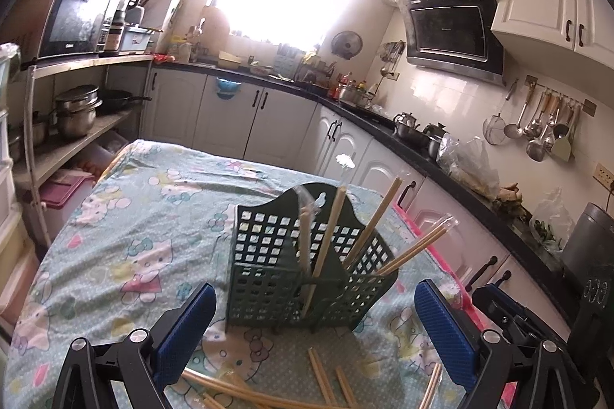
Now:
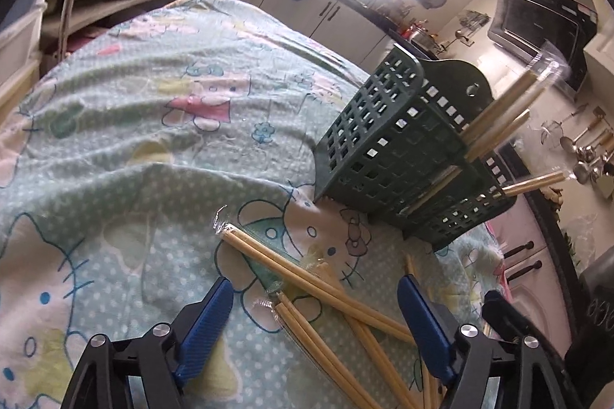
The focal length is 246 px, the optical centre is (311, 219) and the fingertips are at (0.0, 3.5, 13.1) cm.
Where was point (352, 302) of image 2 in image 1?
[251, 393]
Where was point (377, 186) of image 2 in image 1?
[259, 312]
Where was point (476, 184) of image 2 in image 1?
[340, 285]
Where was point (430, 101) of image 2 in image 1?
[287, 229]
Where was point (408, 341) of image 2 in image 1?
out of view
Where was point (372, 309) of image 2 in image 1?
[269, 395]
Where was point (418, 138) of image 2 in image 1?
[261, 281]
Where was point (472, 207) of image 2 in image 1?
[354, 296]
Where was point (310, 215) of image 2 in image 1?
[219, 344]
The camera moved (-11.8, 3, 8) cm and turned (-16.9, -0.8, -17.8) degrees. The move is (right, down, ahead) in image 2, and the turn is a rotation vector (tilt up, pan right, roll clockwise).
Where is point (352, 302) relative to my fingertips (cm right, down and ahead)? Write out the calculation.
In image 1: (251, 393)
Lens distortion: too large to triangulate
Estimated depth ≈ 14.5 cm
Right of the camera ≈ 2.5 cm
Down from the camera ≈ 5.1 cm
From the fingertips = (right, down, depth) - fingertips = (2.5, 5.1, 14.5) - (0.0, 3.5, 13.1) = (2.5, 1.6, 1.4) cm
Between the fingers? no
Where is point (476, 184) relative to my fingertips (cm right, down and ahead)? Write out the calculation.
In image 1: (340, 285)
Lens distortion: too large to triangulate
Estimated depth ≈ 17.3 cm
Right of the camera ≈ 14.0 cm
Down from the camera ≈ -3.0 cm
From the fingertips = (right, down, depth) - fingertips = (14.0, -3.0, 17.3) - (0.0, 3.5, 13.1) = (14.0, -6.5, 4.2) cm
Between the fingers? no
